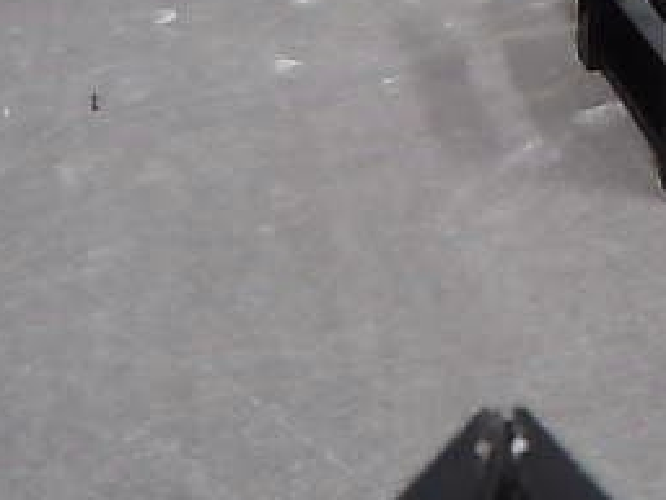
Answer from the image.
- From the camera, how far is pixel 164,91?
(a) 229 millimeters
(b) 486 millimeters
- (b)
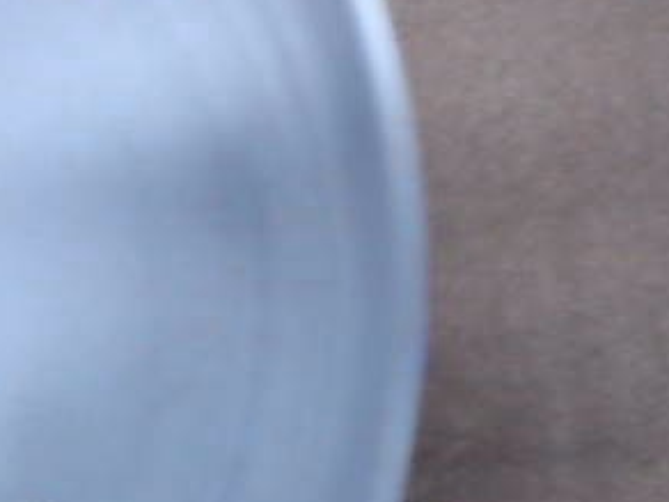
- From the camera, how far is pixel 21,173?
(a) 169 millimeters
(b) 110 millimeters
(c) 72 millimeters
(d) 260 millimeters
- (a)
